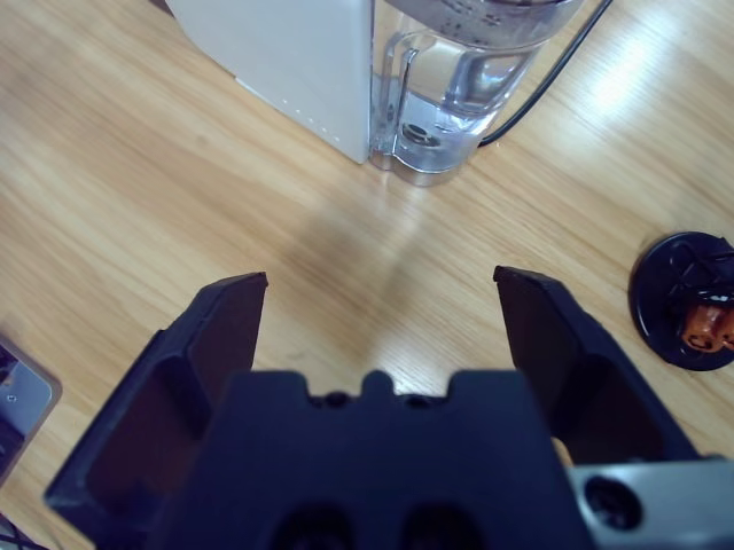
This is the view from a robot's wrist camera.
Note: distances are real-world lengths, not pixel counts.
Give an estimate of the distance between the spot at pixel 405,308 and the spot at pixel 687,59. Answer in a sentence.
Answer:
The distance is about 34.0 centimeters.
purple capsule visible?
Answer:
No.
